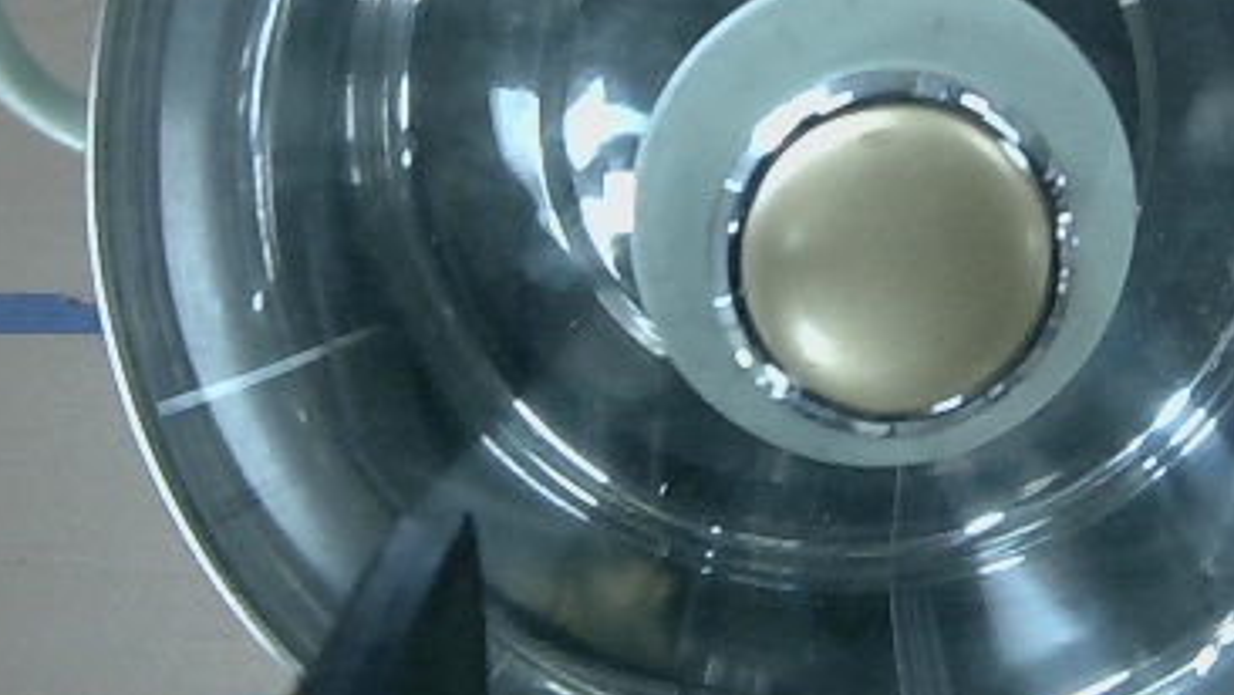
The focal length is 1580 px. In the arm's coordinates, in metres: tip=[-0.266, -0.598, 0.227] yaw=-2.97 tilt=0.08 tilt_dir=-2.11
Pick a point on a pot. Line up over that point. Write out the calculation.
Pot: pixel (864, 45)
Going straight down, the gripper lands at: (920, 441)
Offset right in the image ~ -0.006 m
Offset up in the image ~ 0.049 m
Image right, in the arm's axes = (cos(yaw), sin(yaw)) = (cos(-2.97), sin(-2.97)) = (-0.985, -0.171)
Image up, in the arm's axes = (-sin(yaw), cos(yaw)) = (0.171, -0.985)
Move = offset right * image right + offset up * image up = -0.006 * (-0.985, -0.171) + 0.049 * (0.171, -0.985) = (0.014, -0.047) m
New position = tip + move = (-0.266, -0.598) + (0.014, -0.047) = (-0.252, -0.645) m
Length of the move = sqrt(0.014**2 + (-0.047)**2) = 0.049 m
Lined up before the move (within 0.02 m)? 0.049 >= 0.02, so no
